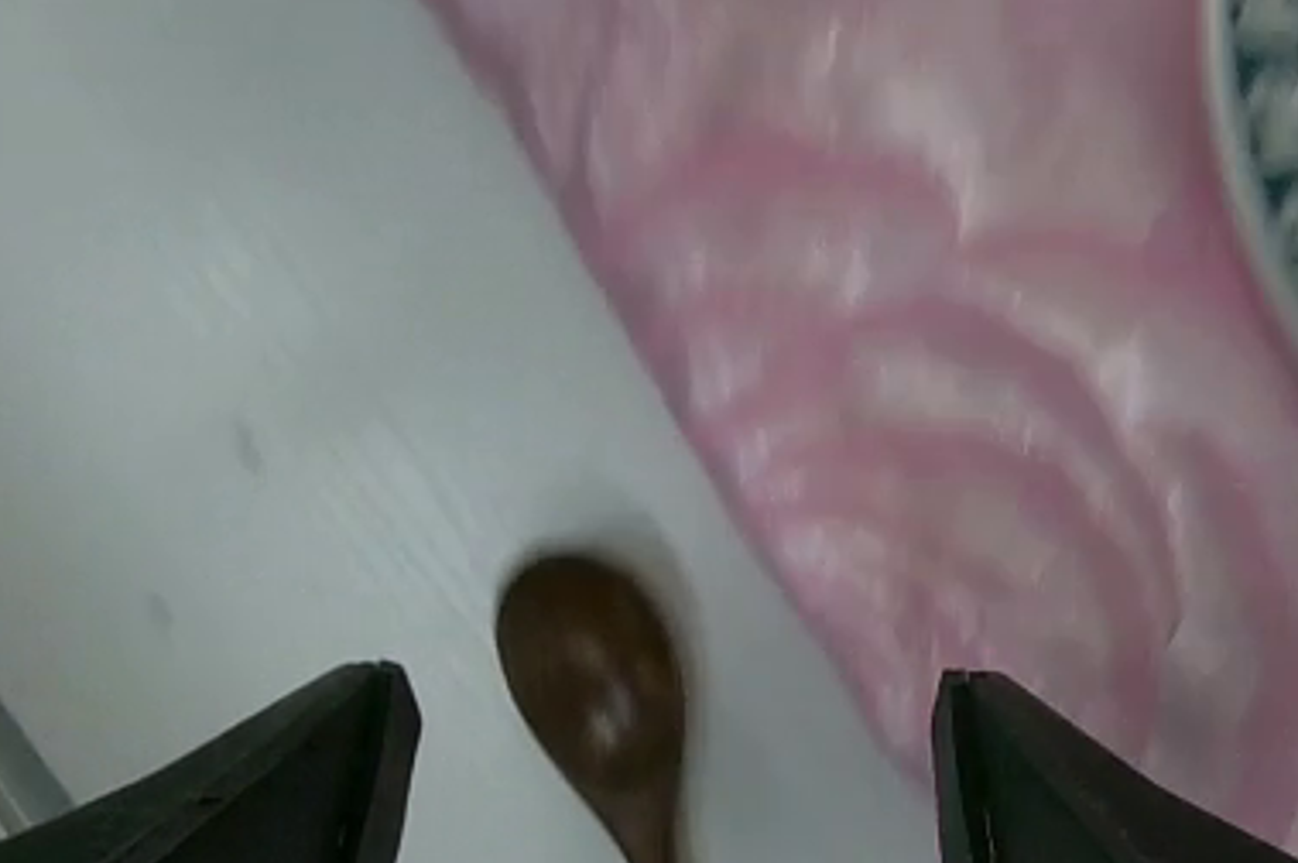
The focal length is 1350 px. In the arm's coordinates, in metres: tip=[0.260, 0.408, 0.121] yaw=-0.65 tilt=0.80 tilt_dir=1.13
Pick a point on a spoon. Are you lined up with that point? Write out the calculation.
Spoon: pixel (587, 648)
Spot straight below the gripper: (788, 595)
Offset right in the picture ~ -0.037 m
Offset up in the picture ~ -0.012 m
Picture right, in the arm's axes = (cos(yaw), sin(yaw)) = (cos(-0.65), sin(-0.65)) = (0.796, -0.605)
Picture up, in the arm's axes = (-sin(yaw), cos(yaw)) = (0.605, 0.796)
Move = offset right * picture right + offset up * picture up = -0.037 * (0.796, -0.605) + (-0.012) * (0.605, 0.796) = (-0.037, 0.013) m
New position = tip + move = (0.260, 0.408) + (-0.037, 0.013) = (0.223, 0.421) m
Distance to move = sqrt((-0.037)**2 + 0.013**2) = 0.039 m
Lined up (within 0.02 m)? 0.039 >= 0.02, so no
